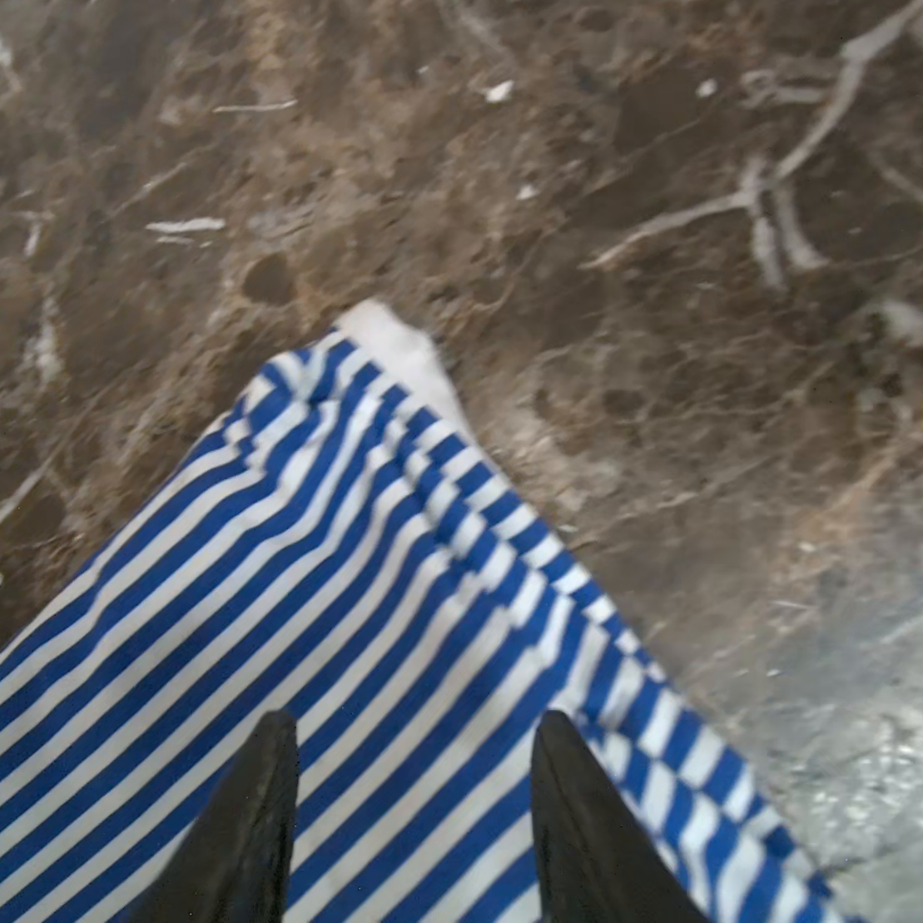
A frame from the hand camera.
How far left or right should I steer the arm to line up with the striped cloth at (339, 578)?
Left 1.8 centimeters.
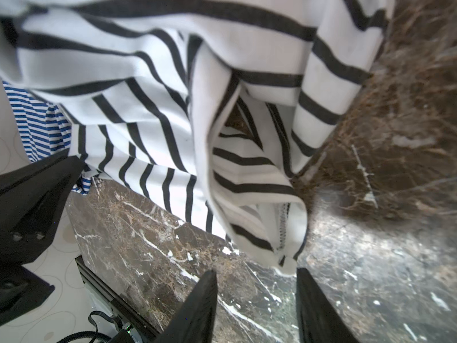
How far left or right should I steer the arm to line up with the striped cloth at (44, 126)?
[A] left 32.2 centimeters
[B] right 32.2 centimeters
A
